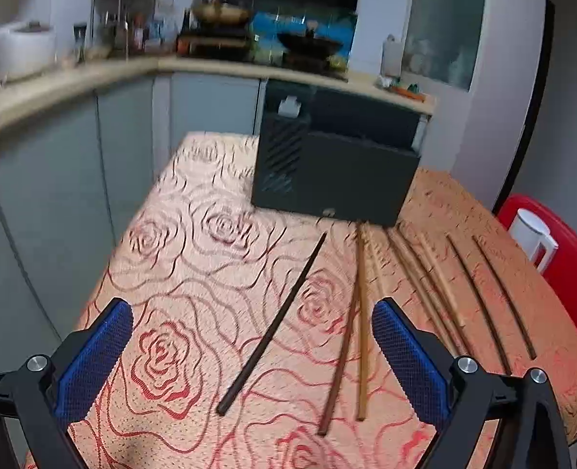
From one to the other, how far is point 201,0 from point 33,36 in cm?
104.4

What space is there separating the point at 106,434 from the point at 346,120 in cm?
40.7

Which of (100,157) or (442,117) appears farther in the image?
(442,117)

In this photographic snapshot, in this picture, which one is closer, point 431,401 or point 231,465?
point 431,401

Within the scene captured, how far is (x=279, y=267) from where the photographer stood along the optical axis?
1.005 feet

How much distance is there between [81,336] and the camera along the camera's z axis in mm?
72

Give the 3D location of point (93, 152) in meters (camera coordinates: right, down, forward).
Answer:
(-0.559, -0.236, 0.705)

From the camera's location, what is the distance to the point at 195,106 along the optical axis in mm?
1107

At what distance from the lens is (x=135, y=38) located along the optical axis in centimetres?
109.6

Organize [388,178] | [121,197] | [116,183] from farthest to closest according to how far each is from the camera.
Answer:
[121,197] > [116,183] > [388,178]

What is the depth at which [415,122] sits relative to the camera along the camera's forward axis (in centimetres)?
36.3

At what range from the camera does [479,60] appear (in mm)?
770

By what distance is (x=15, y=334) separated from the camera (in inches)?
16.76

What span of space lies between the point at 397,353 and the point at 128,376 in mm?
182

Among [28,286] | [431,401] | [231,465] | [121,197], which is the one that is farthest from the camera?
[121,197]

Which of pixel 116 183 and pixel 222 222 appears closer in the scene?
pixel 222 222

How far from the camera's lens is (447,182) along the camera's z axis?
0.643 metres

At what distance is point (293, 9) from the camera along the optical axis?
1.303 meters

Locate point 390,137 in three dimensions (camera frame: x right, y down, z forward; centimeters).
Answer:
(14.2, -12.9, 37.6)

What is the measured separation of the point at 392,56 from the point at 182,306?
169.3 centimetres

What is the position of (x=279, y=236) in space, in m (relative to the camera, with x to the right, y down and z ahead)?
(-0.011, 0.002, 0.350)

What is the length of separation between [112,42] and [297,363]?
1460mm

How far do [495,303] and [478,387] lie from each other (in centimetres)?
34.5
